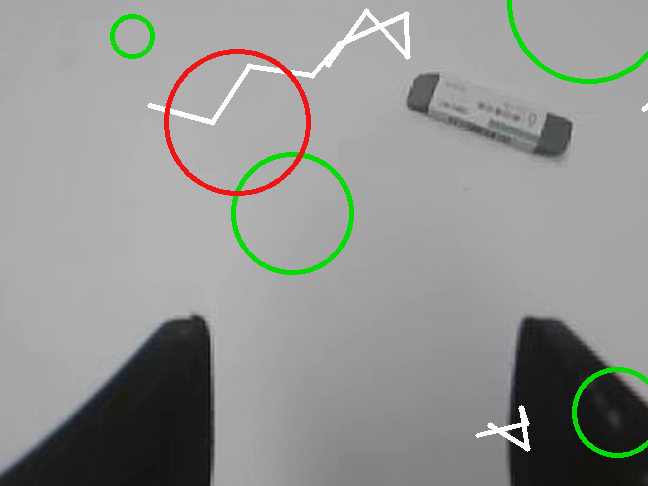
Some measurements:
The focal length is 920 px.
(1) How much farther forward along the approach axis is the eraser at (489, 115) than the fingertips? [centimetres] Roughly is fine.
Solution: 24 centimetres
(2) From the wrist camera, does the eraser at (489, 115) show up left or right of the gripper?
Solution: Right
